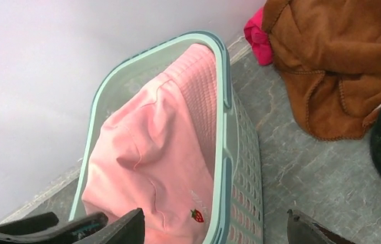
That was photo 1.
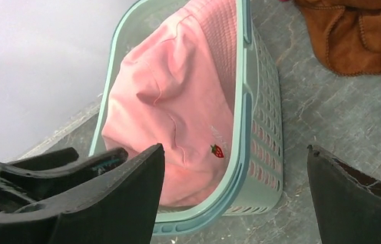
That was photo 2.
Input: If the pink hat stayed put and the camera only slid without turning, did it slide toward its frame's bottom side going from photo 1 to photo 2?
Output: yes
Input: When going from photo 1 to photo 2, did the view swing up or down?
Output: down
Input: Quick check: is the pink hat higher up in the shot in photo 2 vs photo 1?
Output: yes
